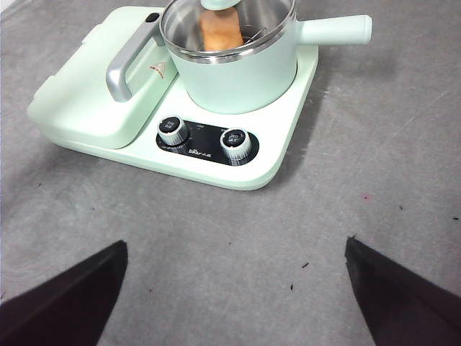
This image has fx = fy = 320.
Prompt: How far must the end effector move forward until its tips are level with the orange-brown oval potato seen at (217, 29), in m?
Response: 0.300 m.

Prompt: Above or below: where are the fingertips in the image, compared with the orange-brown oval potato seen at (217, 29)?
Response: Below.

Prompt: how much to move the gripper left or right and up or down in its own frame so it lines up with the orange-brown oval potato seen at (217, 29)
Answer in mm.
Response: 21 mm to the left, 89 mm up.

